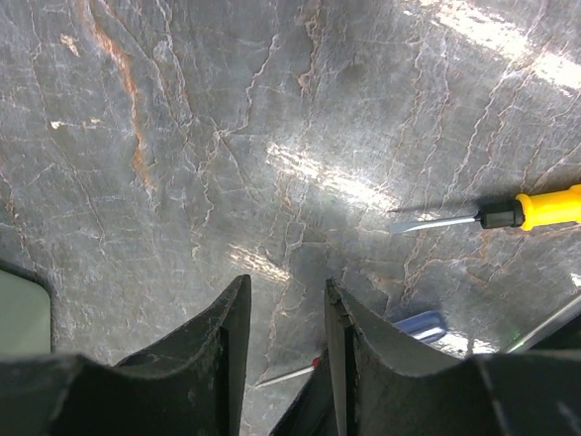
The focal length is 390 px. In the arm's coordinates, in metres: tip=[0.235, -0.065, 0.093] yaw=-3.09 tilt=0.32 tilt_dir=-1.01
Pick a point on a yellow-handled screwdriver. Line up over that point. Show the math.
Yellow-handled screwdriver: at (561, 205)
Where the gripper would land: (310, 185)
Offset right in the picture ≈ 0.126 m
Offset up in the picture ≈ 0.004 m
Picture right, in the arm's axes = (cos(yaw), sin(yaw)) = (cos(-3.09), sin(-3.09)) = (-0.999, -0.052)
Picture up, in the arm's axes = (-sin(yaw), cos(yaw)) = (0.052, -0.999)
Move = offset right * picture right + offset up * picture up = 0.126 * (-0.999, -0.052) + 0.004 * (0.052, -0.999) = (-0.126, -0.011) m
Target = tip + move = (0.235, -0.065) + (-0.126, -0.011) = (0.109, -0.076) m
Length of the move = sqrt((-0.126)^2 + (-0.011)^2) = 0.126 m
Already lined up (within 0.02 m)? 0.126 >= 0.02, so no
